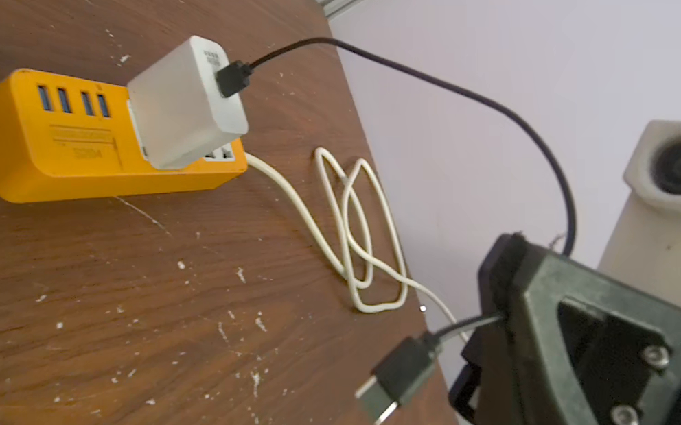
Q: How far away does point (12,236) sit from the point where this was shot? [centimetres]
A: 19.7 centimetres
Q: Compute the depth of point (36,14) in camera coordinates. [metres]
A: 0.242 metres
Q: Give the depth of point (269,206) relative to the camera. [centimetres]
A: 39.5 centimetres
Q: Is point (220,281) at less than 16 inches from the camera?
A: yes
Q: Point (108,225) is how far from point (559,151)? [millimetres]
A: 543 millimetres
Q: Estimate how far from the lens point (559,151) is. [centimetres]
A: 60.0 centimetres
